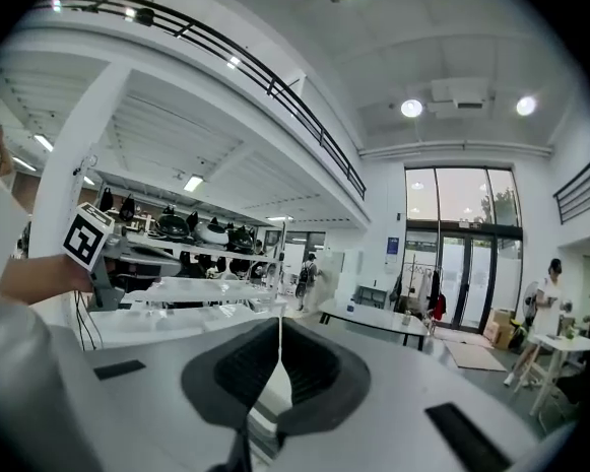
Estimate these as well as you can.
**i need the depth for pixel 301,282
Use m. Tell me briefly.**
Roughly 3.84 m from the viewpoint.

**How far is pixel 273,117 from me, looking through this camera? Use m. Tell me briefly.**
Close to 1.42 m.

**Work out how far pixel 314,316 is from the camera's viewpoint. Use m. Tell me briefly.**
3.45 m.

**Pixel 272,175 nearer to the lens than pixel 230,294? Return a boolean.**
False

